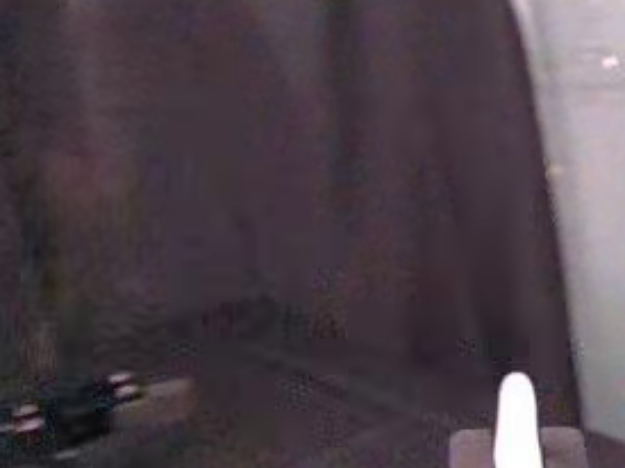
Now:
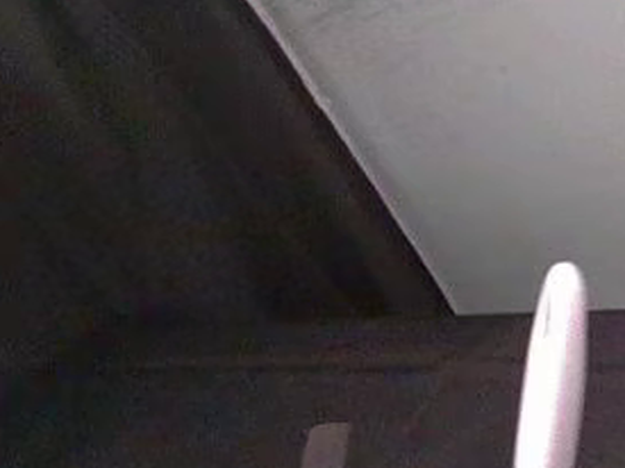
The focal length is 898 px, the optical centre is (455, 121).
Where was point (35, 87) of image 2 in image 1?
[293, 41]
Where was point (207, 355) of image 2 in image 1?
[401, 395]
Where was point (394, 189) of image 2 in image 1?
[579, 284]
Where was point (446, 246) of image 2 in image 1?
[607, 363]
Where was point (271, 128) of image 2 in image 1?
[493, 174]
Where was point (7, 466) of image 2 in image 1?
hidden
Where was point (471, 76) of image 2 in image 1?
out of view
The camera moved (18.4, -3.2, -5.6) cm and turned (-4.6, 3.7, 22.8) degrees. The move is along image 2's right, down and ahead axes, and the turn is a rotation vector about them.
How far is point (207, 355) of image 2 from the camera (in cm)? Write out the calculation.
Match in image 1: (401, 395)
Lens distortion: small
With the camera's turn undone = (401, 395) rotated by (4.6, -3.7, -22.8) degrees = (440, 331)
Disparity in x = 440 - 207 = 233 px
Pixels from centre = 440 - 455 = -15 px
Depth = (focal length * move right - pixels from centre * move ahead) / disparity = (898 * 18.4 - (-15) * (-5.6)) / 233 = (16523.2 - 84) / 233 = 16439.2 / 233 = 70.6 cm
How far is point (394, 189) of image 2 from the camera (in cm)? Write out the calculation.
Match in image 1: (579, 284)
Lens distortion: small
With the camera's turn undone = (579, 284) rotated by (4.6, -3.7, -22.8) degrees = (559, 163)
Disparity in x = 559 - 394 = 165 px
Pixels from centre = 559 - 455 = 104 px
Depth = (focal length * move right - pixels from centre * move ahead) / disparity = (898 * 18.4 - 104 * (-5.6)) / 165 = (16523.2 - (-582.4)) / 165 = 17105.6 / 165 = 103.7 cm
